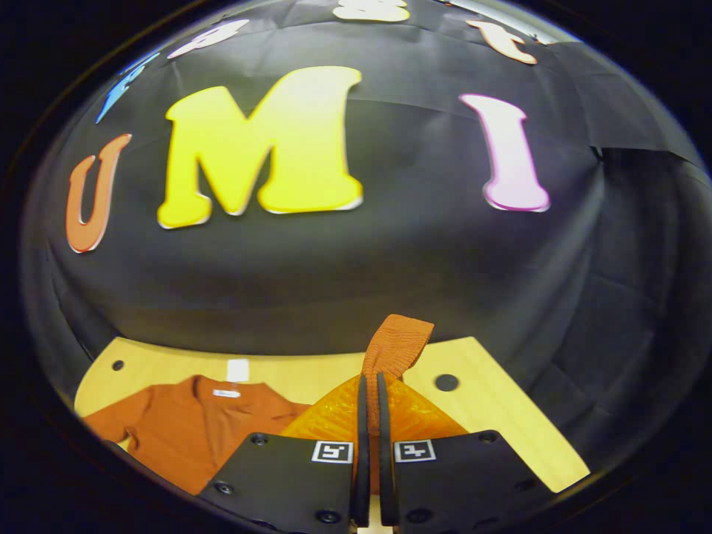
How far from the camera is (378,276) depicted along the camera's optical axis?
408 mm

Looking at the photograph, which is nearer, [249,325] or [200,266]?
[200,266]

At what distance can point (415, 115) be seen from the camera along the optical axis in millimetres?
307

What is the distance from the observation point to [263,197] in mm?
331

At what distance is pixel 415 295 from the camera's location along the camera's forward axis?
0.441 meters

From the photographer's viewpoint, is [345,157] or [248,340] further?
[248,340]

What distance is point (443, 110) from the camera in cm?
30.7

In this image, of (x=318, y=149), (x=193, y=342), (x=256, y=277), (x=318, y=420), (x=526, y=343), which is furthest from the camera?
(x=526, y=343)

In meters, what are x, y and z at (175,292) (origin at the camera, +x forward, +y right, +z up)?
(0.371, -0.362, -0.054)

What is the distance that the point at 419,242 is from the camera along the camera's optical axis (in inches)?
15.25

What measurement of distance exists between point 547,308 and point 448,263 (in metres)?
0.406

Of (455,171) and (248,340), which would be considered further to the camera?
(248,340)

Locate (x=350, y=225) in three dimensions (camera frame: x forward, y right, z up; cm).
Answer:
(36.2, -0.9, 7.3)

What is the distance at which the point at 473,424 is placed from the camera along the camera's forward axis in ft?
0.937

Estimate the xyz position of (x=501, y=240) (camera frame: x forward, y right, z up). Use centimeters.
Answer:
(41.2, 29.2, 6.3)

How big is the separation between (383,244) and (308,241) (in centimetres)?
12.0

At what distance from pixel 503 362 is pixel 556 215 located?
0.495 m

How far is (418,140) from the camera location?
324 millimetres

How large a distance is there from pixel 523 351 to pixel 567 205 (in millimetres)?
499

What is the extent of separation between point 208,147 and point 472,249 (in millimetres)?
517

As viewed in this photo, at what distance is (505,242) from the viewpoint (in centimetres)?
41.5

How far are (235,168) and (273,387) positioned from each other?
0.463 m

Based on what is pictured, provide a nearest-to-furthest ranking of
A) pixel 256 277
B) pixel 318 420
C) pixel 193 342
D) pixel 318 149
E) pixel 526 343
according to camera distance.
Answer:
pixel 318 420, pixel 318 149, pixel 256 277, pixel 193 342, pixel 526 343
